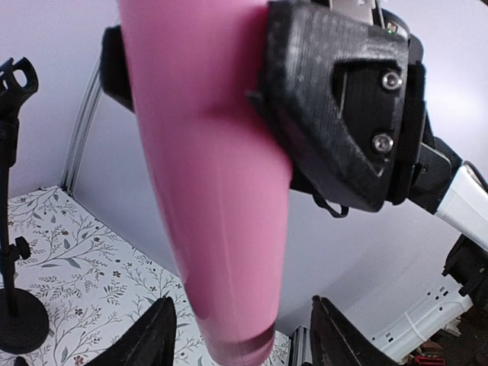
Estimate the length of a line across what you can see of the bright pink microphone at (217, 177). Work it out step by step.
Real span ~ 2.9 cm
Endpoints: (154, 188), (291, 166)
Span in pixels = sqrt((291 - 154)**2 + (188 - 166)**2) = 139 px
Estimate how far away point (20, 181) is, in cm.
46.3
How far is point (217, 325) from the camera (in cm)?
7.5
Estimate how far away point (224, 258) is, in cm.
5.8
